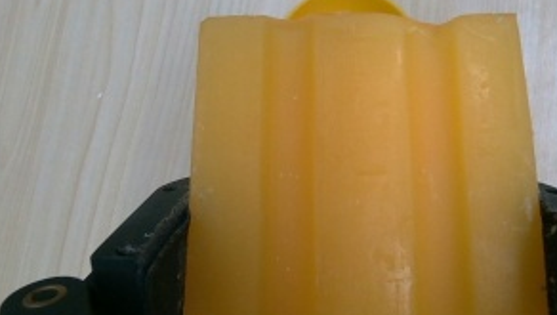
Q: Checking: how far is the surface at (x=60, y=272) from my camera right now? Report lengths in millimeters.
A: 235 mm
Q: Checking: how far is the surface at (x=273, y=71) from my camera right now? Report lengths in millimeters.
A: 85 mm
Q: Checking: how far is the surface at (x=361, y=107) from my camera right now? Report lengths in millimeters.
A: 78 mm
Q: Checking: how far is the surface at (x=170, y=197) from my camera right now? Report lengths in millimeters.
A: 87 mm
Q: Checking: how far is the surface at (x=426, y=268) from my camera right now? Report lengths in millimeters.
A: 73 mm
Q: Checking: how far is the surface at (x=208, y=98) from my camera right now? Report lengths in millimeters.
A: 86 mm
